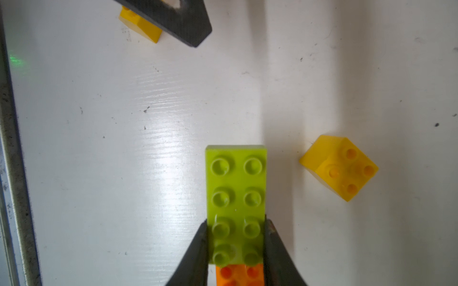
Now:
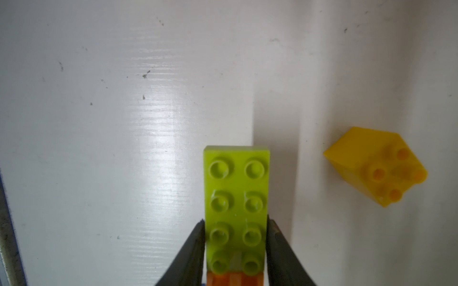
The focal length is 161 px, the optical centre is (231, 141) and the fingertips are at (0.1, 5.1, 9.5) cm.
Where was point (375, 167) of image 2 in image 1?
[334, 166]
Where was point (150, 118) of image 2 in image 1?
[151, 144]
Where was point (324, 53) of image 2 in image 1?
[286, 79]
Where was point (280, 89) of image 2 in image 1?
[254, 110]
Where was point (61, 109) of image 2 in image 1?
[80, 143]
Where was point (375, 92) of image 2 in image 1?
[335, 105]
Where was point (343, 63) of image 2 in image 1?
[303, 84]
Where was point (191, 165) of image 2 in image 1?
[186, 182]
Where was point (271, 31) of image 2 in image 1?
[241, 66]
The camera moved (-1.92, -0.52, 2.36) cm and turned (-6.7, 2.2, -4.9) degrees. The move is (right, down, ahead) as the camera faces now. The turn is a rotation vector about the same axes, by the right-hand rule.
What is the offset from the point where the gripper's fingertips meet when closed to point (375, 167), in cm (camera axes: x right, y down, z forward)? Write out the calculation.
Match in image 1: (334, 166)
Lens distortion: small
With the camera's turn undone = (334, 166) rotated by (6.7, -2.2, 4.9) degrees = (323, 155)
Disparity in x = 323 - 375 = -52 px
Pixels from centre = 323 - 231 = 92 px
Depth = (focal length · move right - pixels from centre · move ahead) / disparity = (161 · (-1.92) - 92 · 2.36) / (-52) = (-309.12 - 217.12) / (-52) = -526.24 / (-52) = 10.1 cm
Right of the camera = (x - centre x) · depth / focal length = (375 - 231) · 10.1 / 161 = 9.0 cm
Down from the camera = (y - centre y) · depth / focal length = (167 - 141) · 10.1 / 161 = 1.6 cm
From the fingertips = (right, down, depth) - fingertips = (9.0, 1.6, 10.1) - (0.1, 5.1, 9.5) = (8.9, -3.5, 0.6) cm
Would the fingertips close on that exact spot? no
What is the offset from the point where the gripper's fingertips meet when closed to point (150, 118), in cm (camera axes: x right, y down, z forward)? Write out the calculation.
Match in image 1: (151, 144)
Lens distortion: small
With the camera's turn undone = (151, 144) rotated by (6.7, -2.2, 4.9) degrees = (143, 118)
Disparity in x = 143 - 150 = -7 px, too small to triangulate
Estimated depth ≈ 13.1 cm
Right of the camera = (x - centre x) · depth / focal length = (150 - 231) · 13.1 / 161 = -6.6 cm
Down from the camera = (y - centre y) · depth / focal length = (118 - 141) · 13.1 / 161 = -1.9 cm
From the fingertips = (right, down, depth) - fingertips = (-6.6, -1.9, 13.1) - (0.1, 5.1, 9.5) = (-6.7, -7.0, 3.6) cm
Would the fingertips close on that exact spot? no
